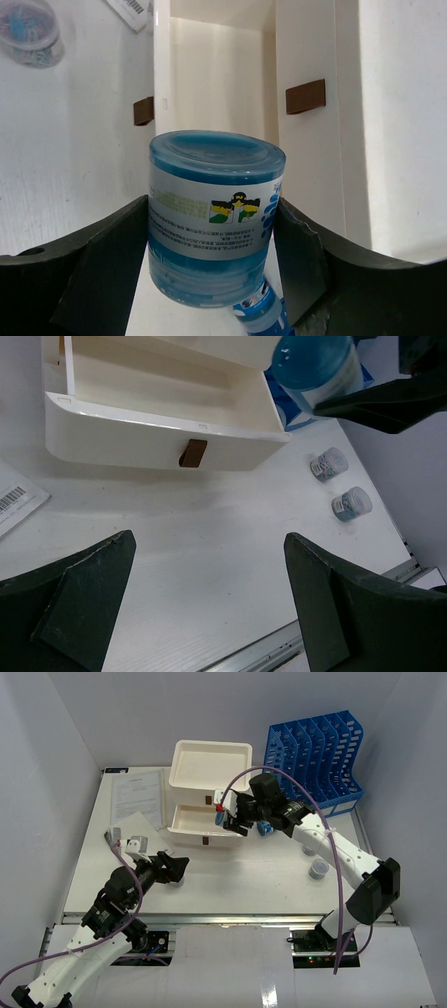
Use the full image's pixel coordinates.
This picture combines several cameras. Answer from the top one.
Query: Is the blue tub at pixel (213, 218) in excess of 30 centimeters from the lens?
(A) No
(B) Yes
Result: A
Query: Tell me whether the spot at (371, 163) is closer to the camera than the spot at (95, 283).
(A) No
(B) Yes
Result: A
Query: Of the spot at (336, 156) and the spot at (244, 97), is the latter farther from the camera?
(A) Yes
(B) No
Result: A
